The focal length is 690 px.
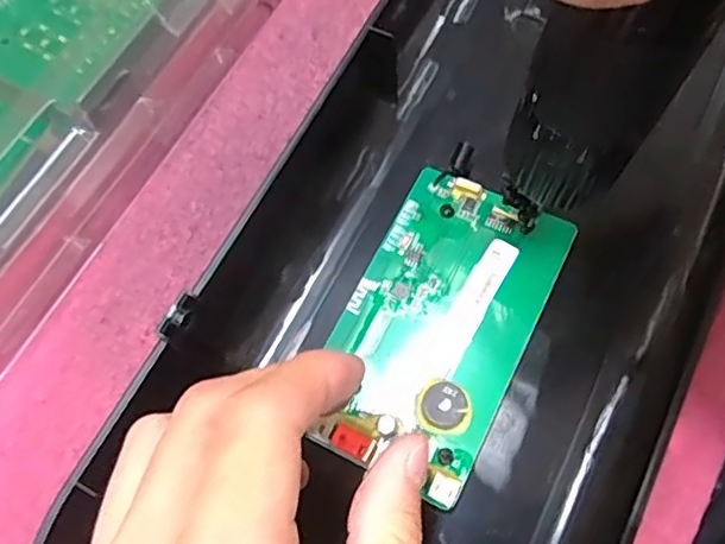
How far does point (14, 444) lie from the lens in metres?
0.233

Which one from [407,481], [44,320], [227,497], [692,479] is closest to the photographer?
[227,497]

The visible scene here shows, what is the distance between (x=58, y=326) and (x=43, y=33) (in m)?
0.117

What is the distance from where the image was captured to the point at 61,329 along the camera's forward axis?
0.819ft

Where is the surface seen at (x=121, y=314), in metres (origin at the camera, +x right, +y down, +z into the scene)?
(-0.088, 0.015, 0.249)

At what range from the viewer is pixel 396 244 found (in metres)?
0.244

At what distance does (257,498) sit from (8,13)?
242mm

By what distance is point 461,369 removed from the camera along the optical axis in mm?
226

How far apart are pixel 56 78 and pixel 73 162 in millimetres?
42

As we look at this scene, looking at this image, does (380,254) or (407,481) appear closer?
(407,481)

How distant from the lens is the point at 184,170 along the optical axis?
27.3 centimetres

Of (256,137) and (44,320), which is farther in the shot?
(256,137)

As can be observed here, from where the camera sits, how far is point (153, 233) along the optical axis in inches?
10.33

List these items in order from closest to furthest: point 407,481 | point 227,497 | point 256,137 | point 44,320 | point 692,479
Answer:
1. point 227,497
2. point 407,481
3. point 692,479
4. point 44,320
5. point 256,137

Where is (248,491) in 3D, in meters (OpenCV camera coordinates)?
(-0.022, 0.042, 0.131)

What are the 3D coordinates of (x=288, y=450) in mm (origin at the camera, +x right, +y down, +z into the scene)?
(-15, 37, 142)

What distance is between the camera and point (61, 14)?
27.5cm

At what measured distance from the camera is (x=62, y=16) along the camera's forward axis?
0.274 m

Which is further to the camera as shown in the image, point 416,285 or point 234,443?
point 416,285

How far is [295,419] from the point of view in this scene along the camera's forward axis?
0.147m

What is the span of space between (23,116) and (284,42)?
0.109 meters

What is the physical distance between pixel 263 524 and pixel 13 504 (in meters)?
0.139

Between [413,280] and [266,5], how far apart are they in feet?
0.487
